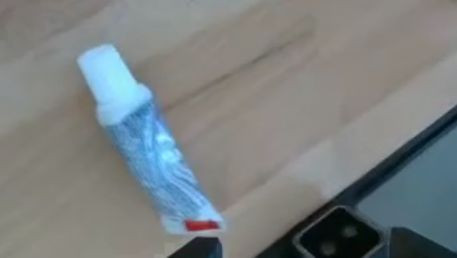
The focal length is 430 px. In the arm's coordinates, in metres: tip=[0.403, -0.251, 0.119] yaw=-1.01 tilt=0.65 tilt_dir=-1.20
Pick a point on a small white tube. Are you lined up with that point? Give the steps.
Small white tube: at (132, 121)
Spot straight below the gripper: (149, 129)
Offset right in the image ≈ -0.008 m
Offset up in the image ≈ 0.005 m
Image right, in the arm's axes = (cos(yaw), sin(yaw)) = (cos(-1.01), sin(-1.01)) = (0.532, -0.847)
Image up, in the arm's axes = (-sin(yaw), cos(yaw)) = (0.847, 0.532)
Move = offset right × image right + offset up × image up = -0.008 × (0.532, -0.847) + 0.005 × (0.847, 0.532) = (0.000, 0.009) m
Goal = tip + move = (0.403, -0.251) + (0.000, 0.009) = (0.403, -0.242) m
Length of the move = √(0.000² + 0.009²) = 0.009 m
Lined up (within 0.02 m)? 0.009 < 0.02, so yes
